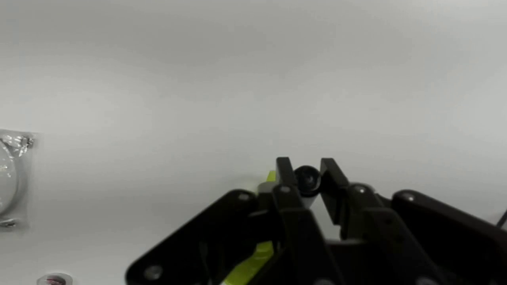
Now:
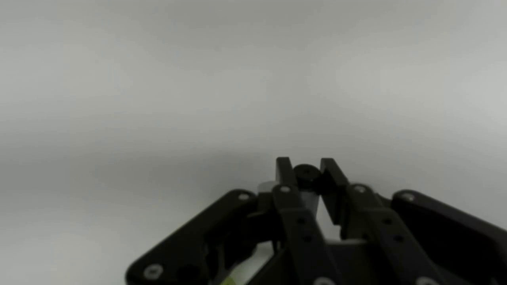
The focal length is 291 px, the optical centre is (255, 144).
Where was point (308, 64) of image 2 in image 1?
[300, 59]
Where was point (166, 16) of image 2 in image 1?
[212, 51]
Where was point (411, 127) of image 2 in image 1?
[368, 81]
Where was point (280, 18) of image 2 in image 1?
[278, 37]
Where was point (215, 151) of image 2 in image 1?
[256, 123]
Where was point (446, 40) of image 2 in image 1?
[374, 28]
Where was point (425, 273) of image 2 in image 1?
on the gripper
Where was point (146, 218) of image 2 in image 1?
[221, 175]
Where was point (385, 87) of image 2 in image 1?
[347, 61]
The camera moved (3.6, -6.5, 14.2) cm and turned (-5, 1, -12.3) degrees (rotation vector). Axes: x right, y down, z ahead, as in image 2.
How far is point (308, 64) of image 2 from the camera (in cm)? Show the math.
In image 1: (300, 59)
Lens distortion: small
Without the rotation = (300, 59) rotated by (5, -1, 12.3) degrees = (316, 43)
Shift in y = 43 - 64 = -21 px
Pixels from centre = 43 - 144 = -101 px
Depth = (focal length * move down - pixels from centre * move ahead) / shift = (291 * (-6.5) - (-101) * 14.2) / (-21) = (-1891.5 - (-1434.2)) / (-21) = -457.3 / (-21) = 21.8 cm
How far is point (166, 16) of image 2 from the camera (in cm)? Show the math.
In image 1: (212, 51)
Lens distortion: small
Without the rotation = (212, 51) rotated by (5, -1, 12.3) degrees = (230, 14)
Shift in x = 230 - 166 = 64 px
Pixels from centre = 230 - 255 = -25 px
Depth = (focal length * move right - pixels from centre * move ahead) / shift = (291 * 3.6 - (-25) * 14.2) / 64 = (1047.6 - (-355)) / 64 = 1402.6 / 64 = 21.9 cm
